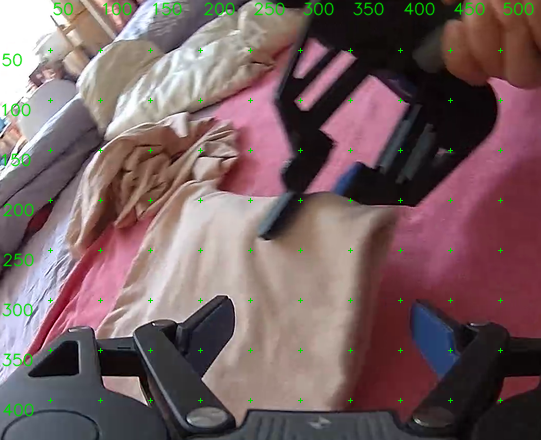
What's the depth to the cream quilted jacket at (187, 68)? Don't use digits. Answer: Seven hundred eight millimetres.
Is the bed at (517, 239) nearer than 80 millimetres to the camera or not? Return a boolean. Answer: False
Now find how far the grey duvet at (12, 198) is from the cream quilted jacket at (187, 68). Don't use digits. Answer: Six hundred eighteen millimetres.
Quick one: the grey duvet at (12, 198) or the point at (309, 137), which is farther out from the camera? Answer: The grey duvet at (12, 198).
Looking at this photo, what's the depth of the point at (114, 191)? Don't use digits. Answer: Five hundred twenty-eight millimetres.
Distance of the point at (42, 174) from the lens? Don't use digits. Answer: Nine hundred twenty-three millimetres.
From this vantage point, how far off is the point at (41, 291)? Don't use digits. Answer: Six hundred nineteen millimetres.
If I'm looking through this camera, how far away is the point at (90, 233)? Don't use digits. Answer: Five hundred thirty-seven millimetres.
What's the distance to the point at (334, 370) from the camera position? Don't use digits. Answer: One hundred seventy millimetres.
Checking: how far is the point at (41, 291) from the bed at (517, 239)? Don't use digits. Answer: Seven hundred twenty-six millimetres.
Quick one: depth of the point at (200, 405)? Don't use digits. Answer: Sixty-nine millimetres.
